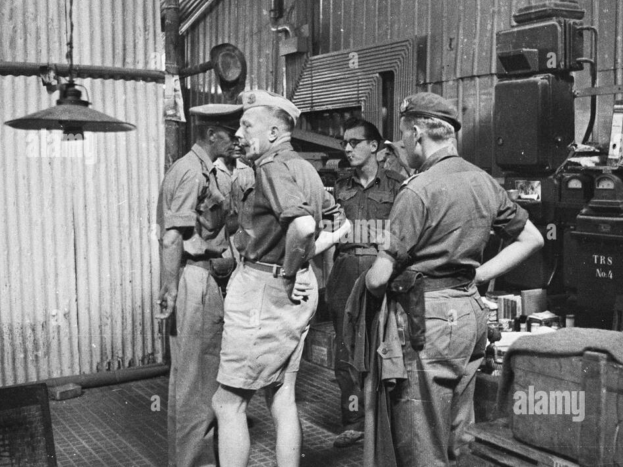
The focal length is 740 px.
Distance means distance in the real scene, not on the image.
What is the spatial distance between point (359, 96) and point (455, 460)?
4515mm

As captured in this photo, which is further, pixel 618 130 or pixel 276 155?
pixel 618 130

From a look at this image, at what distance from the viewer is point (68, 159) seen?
5894mm

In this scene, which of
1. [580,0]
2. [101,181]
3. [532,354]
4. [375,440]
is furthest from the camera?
[101,181]

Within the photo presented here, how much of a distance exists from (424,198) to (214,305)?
160 centimetres

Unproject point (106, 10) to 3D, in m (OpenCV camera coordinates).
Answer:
(-1.62, -1.76, 6.01)

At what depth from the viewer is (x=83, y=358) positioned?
235 inches

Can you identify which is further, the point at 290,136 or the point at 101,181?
the point at 101,181

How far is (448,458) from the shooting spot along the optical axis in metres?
3.15

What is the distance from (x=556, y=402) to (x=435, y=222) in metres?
1.00

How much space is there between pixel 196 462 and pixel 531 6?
3.45m

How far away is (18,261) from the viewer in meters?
5.73

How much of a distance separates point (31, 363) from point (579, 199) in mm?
4213

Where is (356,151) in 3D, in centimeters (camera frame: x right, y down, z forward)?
(31, -56, 508)

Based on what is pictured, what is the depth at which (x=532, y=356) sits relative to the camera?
2.38 meters

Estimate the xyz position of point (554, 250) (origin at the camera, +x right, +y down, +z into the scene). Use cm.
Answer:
(164, 11, 488)

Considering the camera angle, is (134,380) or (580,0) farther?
(134,380)

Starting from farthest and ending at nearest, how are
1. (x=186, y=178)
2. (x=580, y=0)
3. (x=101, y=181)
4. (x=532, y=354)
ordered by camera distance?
(x=101, y=181) → (x=580, y=0) → (x=186, y=178) → (x=532, y=354)

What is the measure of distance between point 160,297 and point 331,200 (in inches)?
44.3

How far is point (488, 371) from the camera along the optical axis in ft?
13.7

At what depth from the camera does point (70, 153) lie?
5896mm

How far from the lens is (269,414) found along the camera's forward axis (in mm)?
5256

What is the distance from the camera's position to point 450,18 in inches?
247
